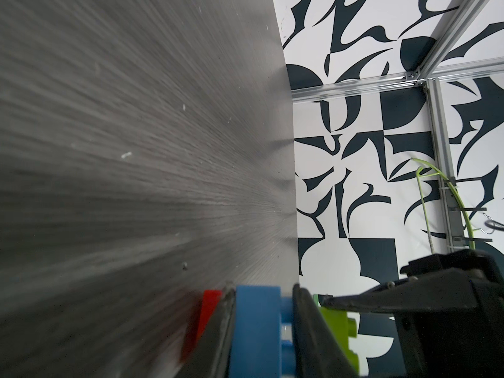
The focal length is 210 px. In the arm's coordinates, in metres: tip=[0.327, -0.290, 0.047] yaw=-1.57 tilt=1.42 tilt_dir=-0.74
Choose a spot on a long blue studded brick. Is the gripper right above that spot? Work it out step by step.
Long blue studded brick: pixel (255, 361)
Going straight down, the gripper lands at: (195, 298)
Gap right in the picture ≈ -0.020 m (as if seen from straight overhead; perspective puts the point's pixel right of the landing spot)
Gap up in the picture ≈ -0.014 m
Picture right, in the arm's axes = (cos(yaw), sin(yaw)) = (cos(-1.57), sin(-1.57)) = (0.001, -1.000)
Picture up, in the arm's axes = (-sin(yaw), cos(yaw)) = (1.000, 0.001)
Move = gap right × picture right + gap up × picture up = -0.020 × (0.001, -1.000) + (-0.014) × (1.000, 0.001) = (-0.014, 0.020) m
Target = tip + move = (0.327, -0.290) + (-0.014, 0.020) = (0.313, -0.270) m
Length of the move = √((-0.014)² + 0.020²) = 0.024 m
Lined up (within 0.02 m)? 0.024 ≥ 0.02, so no
